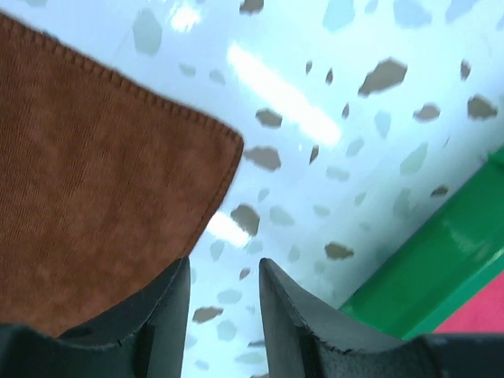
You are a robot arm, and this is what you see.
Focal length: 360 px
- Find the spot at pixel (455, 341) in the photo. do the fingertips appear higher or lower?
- The fingertips are higher in the photo.
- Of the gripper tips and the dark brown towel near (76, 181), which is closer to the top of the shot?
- The dark brown towel near (76, 181) is closer to the top edge than the gripper tips.
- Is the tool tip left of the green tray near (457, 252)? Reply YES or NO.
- YES.
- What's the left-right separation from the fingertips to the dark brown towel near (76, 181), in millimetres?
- 77 mm left or so.
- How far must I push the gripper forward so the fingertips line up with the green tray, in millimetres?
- About 19 mm along the axis.
